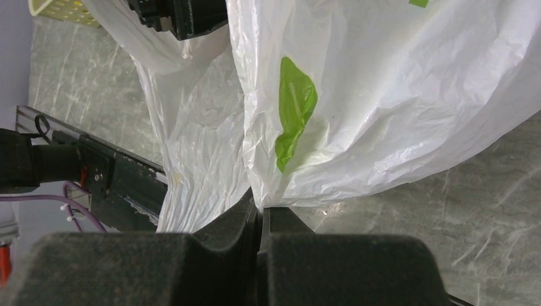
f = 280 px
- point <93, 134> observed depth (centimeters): 47.7
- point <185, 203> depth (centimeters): 35.4
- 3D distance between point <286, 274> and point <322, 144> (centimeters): 8.5
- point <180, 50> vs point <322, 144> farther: point <180, 50>
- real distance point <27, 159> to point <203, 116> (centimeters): 28.7
